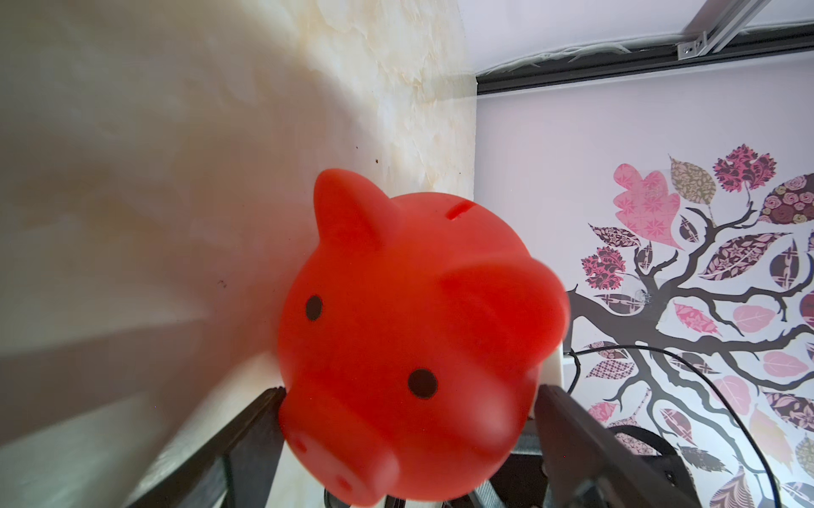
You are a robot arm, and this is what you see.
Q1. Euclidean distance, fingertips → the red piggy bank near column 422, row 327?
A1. I'd put it at 1.4 inches.

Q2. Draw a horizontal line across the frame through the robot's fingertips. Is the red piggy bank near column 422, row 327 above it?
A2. Yes.

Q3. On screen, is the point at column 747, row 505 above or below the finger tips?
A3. In the shot, the point at column 747, row 505 is below the finger tips.

